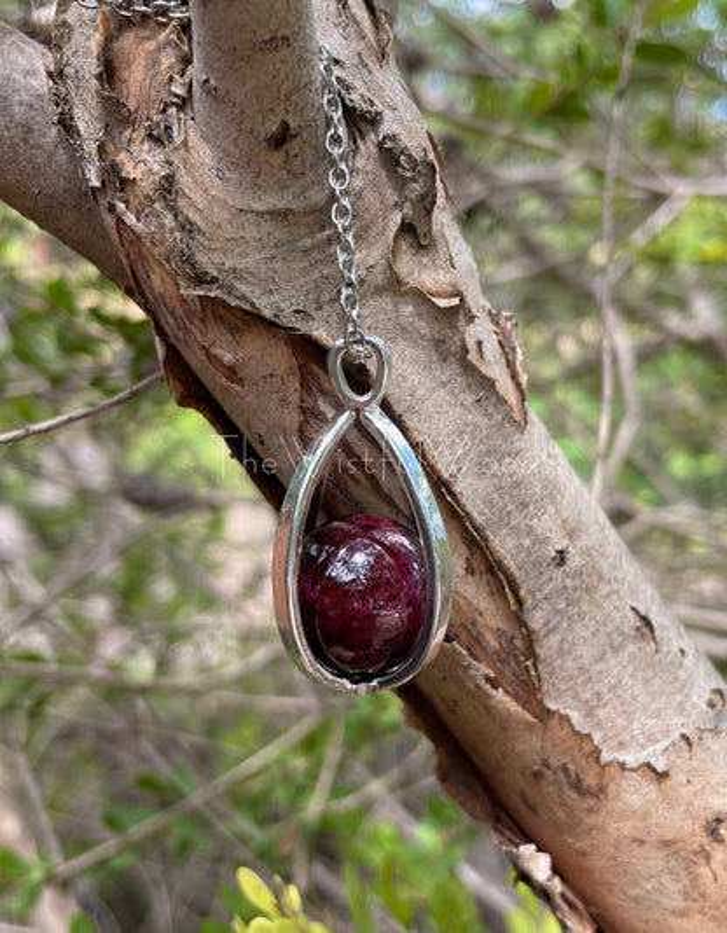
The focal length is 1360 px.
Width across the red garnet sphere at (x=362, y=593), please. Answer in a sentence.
My estimate is 1.5cm.
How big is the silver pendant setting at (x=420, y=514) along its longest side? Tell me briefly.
4.1cm, roughly.
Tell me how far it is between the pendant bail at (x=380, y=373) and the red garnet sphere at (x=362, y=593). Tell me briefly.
Estimated: 2.7cm.
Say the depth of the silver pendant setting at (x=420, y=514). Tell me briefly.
Approximately 15.7cm.
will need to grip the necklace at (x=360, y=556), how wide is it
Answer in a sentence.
I'd say 1.6cm.
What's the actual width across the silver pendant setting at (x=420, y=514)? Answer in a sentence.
I'd put it at 1.9cm.
